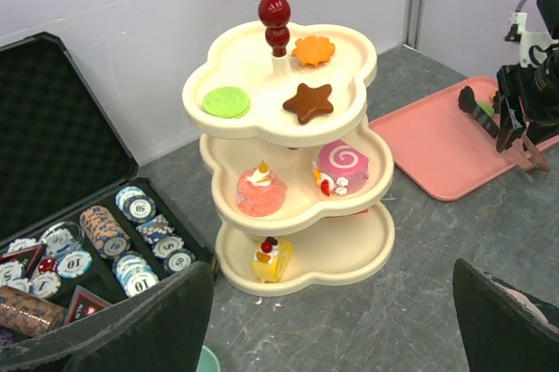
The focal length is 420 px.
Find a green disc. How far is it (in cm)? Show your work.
Position in the image: (226, 102)
Opposite edges: (203, 102), (250, 102)
Size in pixels = 250 − 203 = 47 px
True size ≈ 4.4 cm
Distance = focal length × true size ÷ size in pixels = 420 × 4.4 ÷ 47 = 39.3 cm
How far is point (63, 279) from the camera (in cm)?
50.1
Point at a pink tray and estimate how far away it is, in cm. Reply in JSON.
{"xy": [444, 150], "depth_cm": 69.8}
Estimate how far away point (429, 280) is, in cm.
54.4
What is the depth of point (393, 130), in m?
0.736
